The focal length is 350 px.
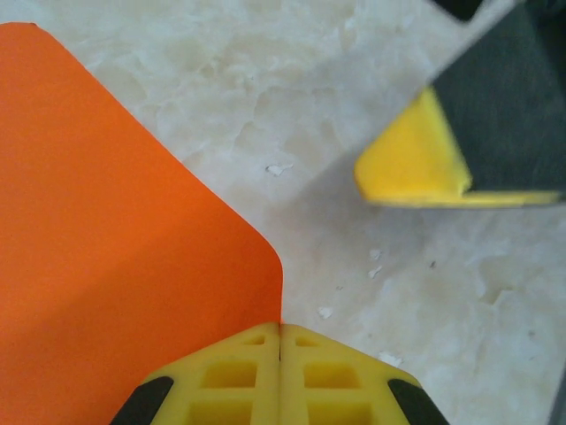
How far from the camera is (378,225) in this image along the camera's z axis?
20.4cm

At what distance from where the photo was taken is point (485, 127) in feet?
0.334

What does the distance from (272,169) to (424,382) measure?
0.451 feet

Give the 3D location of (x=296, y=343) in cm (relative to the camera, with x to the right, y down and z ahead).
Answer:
(0.4, 2.9, 8.0)

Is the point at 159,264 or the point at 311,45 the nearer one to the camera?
the point at 159,264

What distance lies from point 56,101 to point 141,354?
4.48 inches

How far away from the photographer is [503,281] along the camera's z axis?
233 mm

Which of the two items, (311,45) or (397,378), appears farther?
(311,45)

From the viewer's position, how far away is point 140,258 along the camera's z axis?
141 mm

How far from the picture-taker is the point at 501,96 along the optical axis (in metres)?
0.102

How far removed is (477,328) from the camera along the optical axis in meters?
0.208

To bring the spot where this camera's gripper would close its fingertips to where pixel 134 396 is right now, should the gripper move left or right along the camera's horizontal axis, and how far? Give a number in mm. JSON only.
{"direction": "left", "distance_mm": 25}

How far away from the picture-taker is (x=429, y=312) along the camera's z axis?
19.7 centimetres

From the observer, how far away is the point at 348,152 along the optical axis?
0.215 metres

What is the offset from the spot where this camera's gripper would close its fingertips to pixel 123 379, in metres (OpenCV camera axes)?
(-0.056, 0.024, 0.030)

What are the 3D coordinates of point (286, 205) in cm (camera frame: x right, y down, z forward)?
(0.5, -0.5, 18.4)

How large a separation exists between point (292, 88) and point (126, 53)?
95 mm

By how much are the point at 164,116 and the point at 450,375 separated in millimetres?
204

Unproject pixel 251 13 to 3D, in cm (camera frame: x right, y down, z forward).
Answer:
(-1.7, -13.0, 22.4)

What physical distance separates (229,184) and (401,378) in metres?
0.128

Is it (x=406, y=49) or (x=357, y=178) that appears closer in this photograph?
(x=357, y=178)

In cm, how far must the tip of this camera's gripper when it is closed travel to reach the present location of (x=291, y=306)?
7.2

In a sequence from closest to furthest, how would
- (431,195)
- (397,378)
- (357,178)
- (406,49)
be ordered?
1. (397,378)
2. (431,195)
3. (357,178)
4. (406,49)

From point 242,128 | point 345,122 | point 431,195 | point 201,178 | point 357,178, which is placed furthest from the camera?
point 345,122

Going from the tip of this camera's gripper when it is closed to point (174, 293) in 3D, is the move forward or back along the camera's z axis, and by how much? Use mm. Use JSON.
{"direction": "forward", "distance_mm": 48}

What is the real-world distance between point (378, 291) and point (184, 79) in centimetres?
15.4

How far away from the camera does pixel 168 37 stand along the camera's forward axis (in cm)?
19.0
